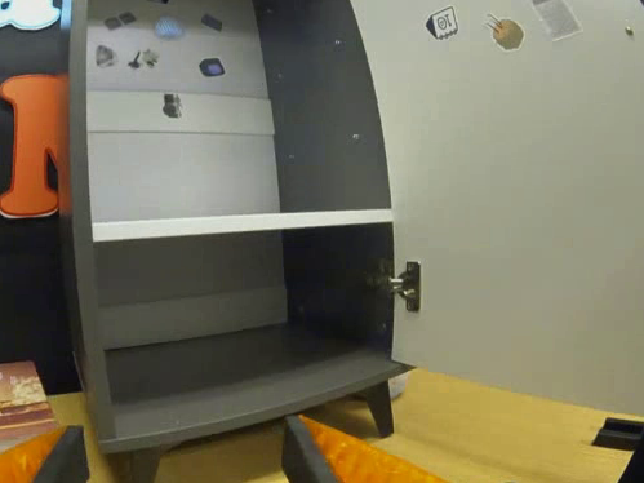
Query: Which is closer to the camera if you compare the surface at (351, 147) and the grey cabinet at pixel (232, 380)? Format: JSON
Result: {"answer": "grey cabinet at pixel (232, 380)"}
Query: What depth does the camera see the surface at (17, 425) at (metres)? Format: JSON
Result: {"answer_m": 0.285}
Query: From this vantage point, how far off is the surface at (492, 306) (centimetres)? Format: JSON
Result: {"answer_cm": 38.0}
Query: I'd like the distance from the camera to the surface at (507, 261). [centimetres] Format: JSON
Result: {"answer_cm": 36.7}
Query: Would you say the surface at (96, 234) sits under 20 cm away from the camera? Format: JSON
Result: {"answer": false}
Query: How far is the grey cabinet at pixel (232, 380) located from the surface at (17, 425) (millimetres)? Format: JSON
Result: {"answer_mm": 244}
